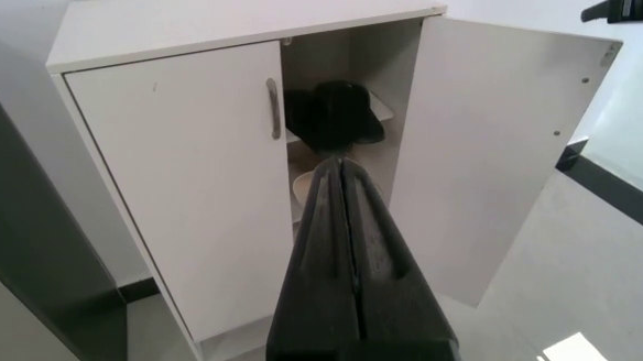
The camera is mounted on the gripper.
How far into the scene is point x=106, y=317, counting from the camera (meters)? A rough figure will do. 0.73 m.
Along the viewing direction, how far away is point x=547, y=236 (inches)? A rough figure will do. 42 in.
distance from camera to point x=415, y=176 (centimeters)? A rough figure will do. 64 cm.
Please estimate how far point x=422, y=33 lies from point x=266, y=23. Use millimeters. 228 mm.
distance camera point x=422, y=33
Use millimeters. 520 mm.
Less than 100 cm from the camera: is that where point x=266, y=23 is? Yes.
